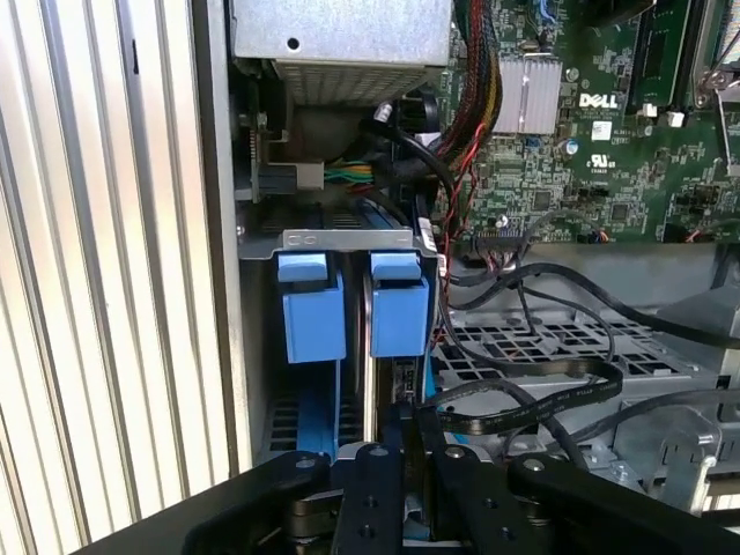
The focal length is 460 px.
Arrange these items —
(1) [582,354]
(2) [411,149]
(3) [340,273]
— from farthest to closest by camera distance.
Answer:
(1) [582,354]
(2) [411,149]
(3) [340,273]

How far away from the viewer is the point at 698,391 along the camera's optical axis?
0.225 metres

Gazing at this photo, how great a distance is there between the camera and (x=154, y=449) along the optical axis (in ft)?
1.061

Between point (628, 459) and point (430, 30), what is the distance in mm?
246

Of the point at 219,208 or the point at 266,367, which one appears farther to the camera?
the point at 266,367

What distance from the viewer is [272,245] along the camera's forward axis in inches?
6.27

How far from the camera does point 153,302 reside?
0.300 meters

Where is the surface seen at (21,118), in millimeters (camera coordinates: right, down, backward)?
(-200, -95, -260)

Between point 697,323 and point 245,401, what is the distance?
272 mm

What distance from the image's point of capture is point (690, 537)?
2.89 inches

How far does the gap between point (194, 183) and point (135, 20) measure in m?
0.095

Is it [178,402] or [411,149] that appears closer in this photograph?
[411,149]

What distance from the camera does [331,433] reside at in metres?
0.229

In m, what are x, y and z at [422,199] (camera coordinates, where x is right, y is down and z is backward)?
(0.028, -0.044, -0.242)

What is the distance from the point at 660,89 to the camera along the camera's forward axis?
0.270m

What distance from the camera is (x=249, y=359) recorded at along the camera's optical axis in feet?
0.532

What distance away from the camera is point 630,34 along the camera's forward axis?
0.924 ft

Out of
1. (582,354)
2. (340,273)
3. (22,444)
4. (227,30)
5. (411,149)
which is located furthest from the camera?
(22,444)

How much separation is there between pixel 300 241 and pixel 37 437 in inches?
11.10

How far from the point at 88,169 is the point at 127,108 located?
0.145ft

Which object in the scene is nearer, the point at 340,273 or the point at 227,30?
the point at 227,30

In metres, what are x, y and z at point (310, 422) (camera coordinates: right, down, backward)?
(-0.031, 0.074, -0.242)

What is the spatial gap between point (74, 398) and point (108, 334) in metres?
0.051
